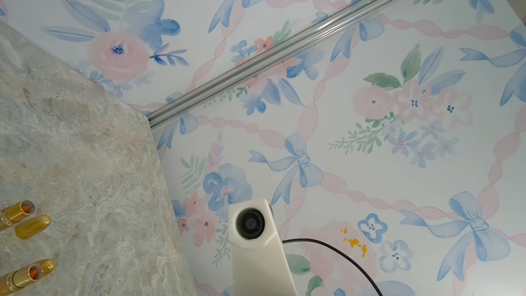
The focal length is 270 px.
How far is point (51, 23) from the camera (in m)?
0.469
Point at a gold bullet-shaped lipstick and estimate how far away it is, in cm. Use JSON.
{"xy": [16, 212], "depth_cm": 28.1}
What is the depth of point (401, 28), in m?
0.680
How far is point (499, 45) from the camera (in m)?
0.618
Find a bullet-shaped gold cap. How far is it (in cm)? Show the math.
Pixel: (40, 223)
Edges: (16, 235), (49, 217)
Span in pixels = sqrt((49 - 16)^2 + (235 - 217)^2) = 38 px
Real span: about 4.4 cm
Depth = focal length * real span / span in pixels = 270 * 4.4 / 38 = 31.3 cm
